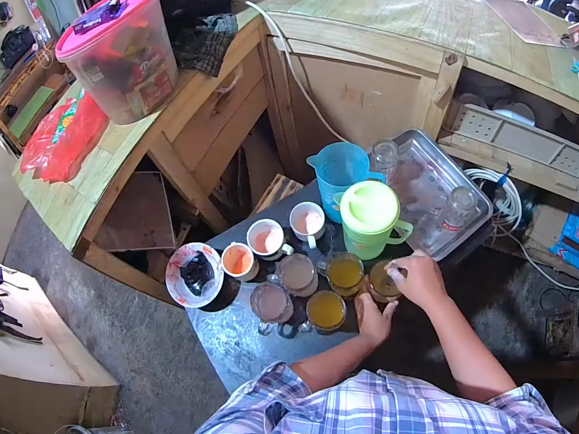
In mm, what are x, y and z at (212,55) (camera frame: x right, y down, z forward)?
(-212, -388, 684)

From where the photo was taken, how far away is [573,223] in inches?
39.21

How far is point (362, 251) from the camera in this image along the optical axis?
641mm

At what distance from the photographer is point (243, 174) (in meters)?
1.096

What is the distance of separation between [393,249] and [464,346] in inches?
12.72

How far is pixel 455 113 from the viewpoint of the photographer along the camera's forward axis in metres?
0.800

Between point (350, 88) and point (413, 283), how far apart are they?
26.15 inches

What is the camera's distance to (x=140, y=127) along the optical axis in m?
0.607

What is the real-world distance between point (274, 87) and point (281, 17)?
286 mm

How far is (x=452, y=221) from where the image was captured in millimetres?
659

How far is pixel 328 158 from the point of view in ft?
2.162

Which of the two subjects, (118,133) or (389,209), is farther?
(118,133)

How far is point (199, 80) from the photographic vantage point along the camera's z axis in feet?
2.241

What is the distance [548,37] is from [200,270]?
1.258 metres

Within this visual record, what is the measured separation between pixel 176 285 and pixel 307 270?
0.347 meters

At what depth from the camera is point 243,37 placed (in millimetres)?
753

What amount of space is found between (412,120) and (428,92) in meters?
0.142

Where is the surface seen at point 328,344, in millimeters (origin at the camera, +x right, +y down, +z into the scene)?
(76, 295, 670)

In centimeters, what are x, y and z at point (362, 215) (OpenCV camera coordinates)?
(13.2, -0.3, 55.0)
